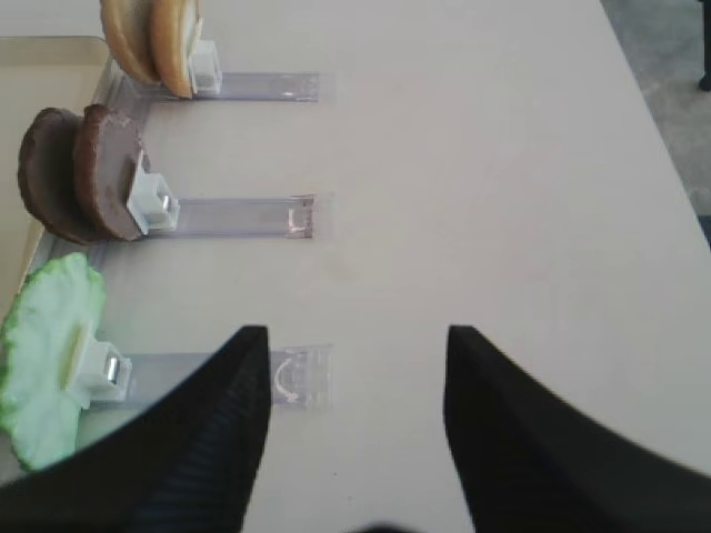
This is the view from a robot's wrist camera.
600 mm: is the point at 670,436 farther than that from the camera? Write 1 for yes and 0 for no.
0

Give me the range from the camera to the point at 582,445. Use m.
0.072 m

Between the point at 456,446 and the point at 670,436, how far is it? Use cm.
27.8 cm

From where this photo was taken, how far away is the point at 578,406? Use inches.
13.1 in

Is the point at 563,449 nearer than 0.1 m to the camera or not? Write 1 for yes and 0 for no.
1

